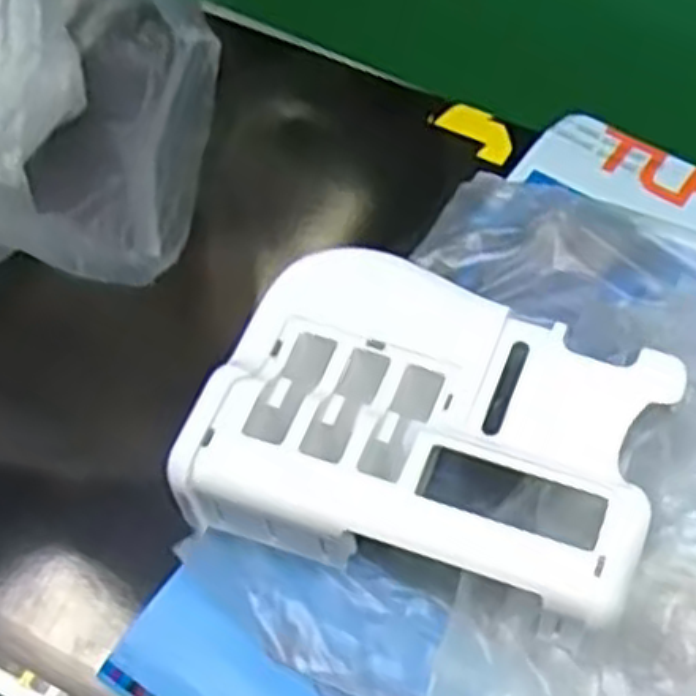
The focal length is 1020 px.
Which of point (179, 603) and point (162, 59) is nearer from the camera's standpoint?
point (179, 603)

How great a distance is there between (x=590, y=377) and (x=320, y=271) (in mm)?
125

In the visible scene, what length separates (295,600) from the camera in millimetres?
407

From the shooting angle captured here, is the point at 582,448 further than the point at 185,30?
No

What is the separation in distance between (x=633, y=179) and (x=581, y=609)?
254 mm

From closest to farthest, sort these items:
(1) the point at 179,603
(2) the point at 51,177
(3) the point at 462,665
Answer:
(3) the point at 462,665 → (1) the point at 179,603 → (2) the point at 51,177

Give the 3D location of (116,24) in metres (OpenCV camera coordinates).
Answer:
(-0.126, -0.176, 0.595)

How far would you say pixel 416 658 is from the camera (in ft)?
1.300

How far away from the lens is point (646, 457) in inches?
16.68

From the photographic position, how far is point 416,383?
16.57 inches

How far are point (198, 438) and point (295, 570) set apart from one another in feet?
0.226

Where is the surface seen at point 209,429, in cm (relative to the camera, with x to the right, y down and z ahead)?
(-5.3, 3.2, 40.1)

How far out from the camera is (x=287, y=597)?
41.1 cm

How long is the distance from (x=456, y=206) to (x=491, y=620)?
21.5cm

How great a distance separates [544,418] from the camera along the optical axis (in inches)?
15.96

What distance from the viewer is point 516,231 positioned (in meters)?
0.498

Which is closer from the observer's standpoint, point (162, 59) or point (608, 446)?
point (608, 446)

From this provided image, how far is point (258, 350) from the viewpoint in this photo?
42.8 cm

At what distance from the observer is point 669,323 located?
434mm

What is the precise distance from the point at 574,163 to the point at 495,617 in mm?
249

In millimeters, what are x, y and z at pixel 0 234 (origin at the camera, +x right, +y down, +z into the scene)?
(-131, -42, 409)

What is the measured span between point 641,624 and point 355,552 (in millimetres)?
118

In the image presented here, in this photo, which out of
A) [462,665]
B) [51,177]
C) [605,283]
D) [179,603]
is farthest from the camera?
[51,177]
